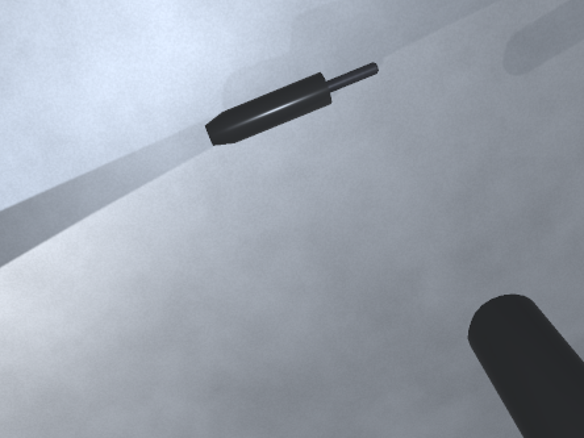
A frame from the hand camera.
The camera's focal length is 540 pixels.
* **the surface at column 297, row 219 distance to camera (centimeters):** 20
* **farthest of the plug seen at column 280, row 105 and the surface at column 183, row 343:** surface at column 183, row 343
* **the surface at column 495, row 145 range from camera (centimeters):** 20
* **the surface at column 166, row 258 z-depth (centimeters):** 19
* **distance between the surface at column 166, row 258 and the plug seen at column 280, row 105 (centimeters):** 7
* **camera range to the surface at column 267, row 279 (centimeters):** 20
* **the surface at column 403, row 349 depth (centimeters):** 23
